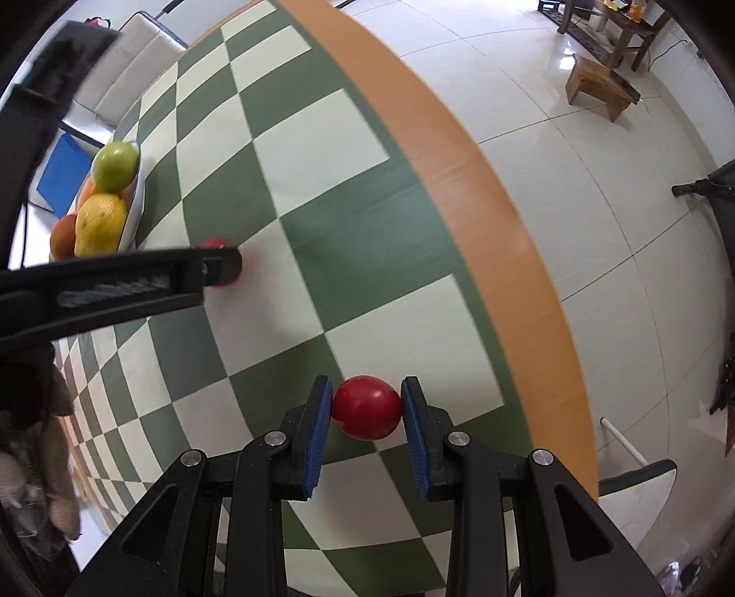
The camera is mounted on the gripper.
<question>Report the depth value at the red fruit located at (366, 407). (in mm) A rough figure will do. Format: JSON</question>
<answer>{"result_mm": 111}</answer>
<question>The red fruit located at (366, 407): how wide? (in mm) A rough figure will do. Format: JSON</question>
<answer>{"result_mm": 30}</answer>
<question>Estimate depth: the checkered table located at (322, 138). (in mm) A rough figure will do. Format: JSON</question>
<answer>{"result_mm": 156}</answer>
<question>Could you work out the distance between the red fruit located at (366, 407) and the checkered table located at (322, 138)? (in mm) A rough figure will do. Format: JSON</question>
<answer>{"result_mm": 159}</answer>
